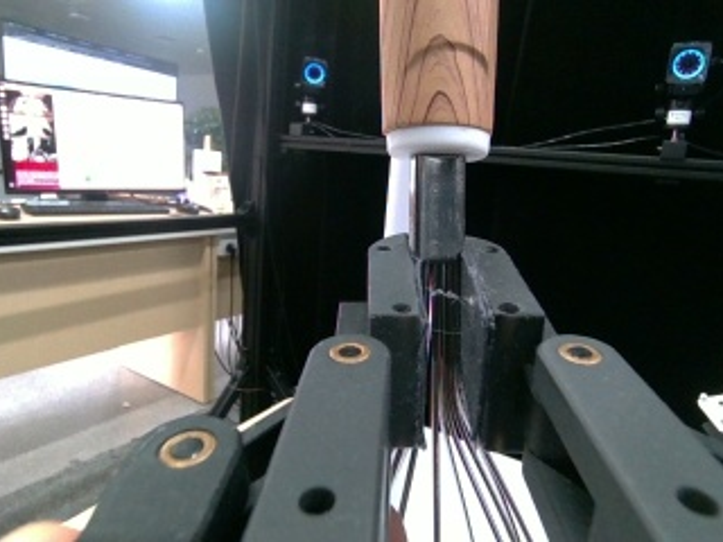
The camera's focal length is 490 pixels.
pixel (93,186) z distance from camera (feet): 6
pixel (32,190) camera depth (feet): 6
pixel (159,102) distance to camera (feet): 7
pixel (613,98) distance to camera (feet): 3
